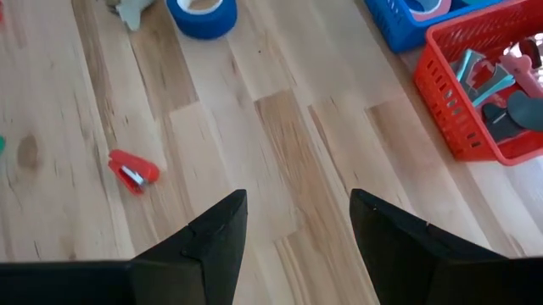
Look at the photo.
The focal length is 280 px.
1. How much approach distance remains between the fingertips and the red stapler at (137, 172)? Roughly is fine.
0.10 m.
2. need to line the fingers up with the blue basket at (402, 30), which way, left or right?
That's right.
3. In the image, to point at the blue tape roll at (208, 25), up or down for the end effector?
Camera frame says up.
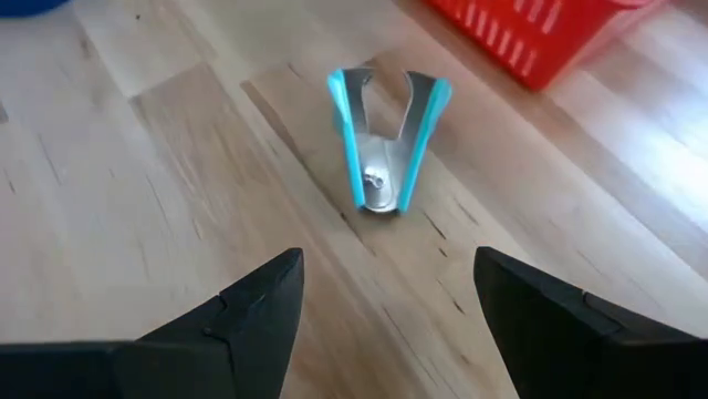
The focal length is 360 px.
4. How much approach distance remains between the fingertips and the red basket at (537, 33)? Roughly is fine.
0.05 m.
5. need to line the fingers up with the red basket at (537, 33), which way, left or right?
That's right.
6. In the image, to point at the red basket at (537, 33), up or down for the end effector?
Camera frame says up.
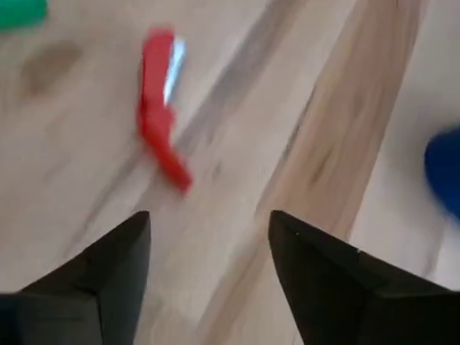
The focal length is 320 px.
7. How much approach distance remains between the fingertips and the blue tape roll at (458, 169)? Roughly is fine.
0.04 m.
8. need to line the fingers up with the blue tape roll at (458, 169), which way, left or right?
That's right.
